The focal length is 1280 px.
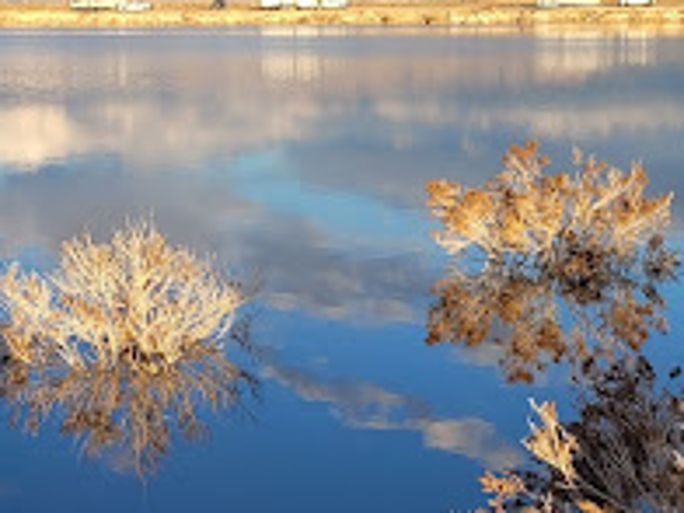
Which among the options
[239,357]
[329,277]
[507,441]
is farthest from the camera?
[329,277]

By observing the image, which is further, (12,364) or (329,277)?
(329,277)

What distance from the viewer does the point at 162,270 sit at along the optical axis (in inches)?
514

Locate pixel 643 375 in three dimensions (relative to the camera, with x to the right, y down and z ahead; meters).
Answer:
(2.24, 0.89, 10.41)

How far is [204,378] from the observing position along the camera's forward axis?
41.2 ft

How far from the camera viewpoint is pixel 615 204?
19144 mm

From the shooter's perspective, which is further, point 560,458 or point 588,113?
point 588,113

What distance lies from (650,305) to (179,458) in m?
7.64

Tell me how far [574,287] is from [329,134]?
56.2ft

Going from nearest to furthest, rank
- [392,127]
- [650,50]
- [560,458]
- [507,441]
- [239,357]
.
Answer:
1. [560,458]
2. [507,441]
3. [239,357]
4. [392,127]
5. [650,50]

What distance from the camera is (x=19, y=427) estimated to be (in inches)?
429

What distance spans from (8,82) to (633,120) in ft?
85.2

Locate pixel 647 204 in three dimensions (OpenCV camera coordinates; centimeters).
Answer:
(415, -76, 1884)

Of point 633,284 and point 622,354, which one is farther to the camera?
point 633,284

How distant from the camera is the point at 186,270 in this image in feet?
44.1

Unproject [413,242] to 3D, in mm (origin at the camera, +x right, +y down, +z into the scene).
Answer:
(1016, -222, 19658)

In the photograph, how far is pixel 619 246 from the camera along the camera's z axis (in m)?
18.3

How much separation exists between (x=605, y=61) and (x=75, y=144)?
40548 mm

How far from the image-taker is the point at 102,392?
11999 millimetres

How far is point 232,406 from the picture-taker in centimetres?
1178

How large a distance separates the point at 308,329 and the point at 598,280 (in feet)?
15.4

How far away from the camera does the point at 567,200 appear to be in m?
18.3

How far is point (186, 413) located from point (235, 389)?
0.88m
